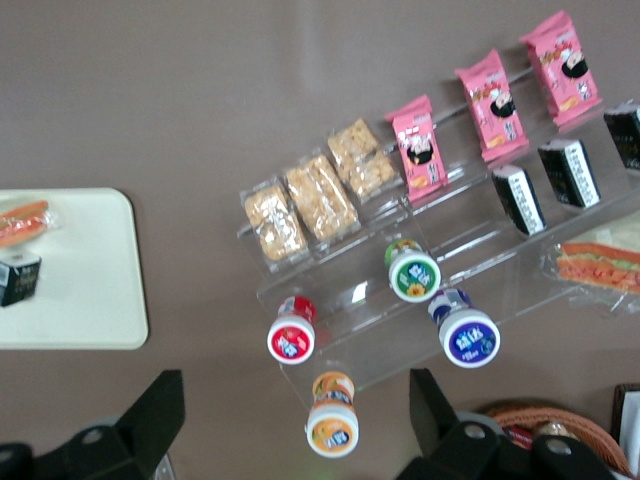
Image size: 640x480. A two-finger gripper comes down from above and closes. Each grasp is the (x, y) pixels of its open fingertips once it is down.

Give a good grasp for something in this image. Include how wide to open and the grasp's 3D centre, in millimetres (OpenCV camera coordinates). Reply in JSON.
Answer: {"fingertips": [[263, 323], [323, 339]], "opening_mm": 75, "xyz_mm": [-38, 111, 473]}

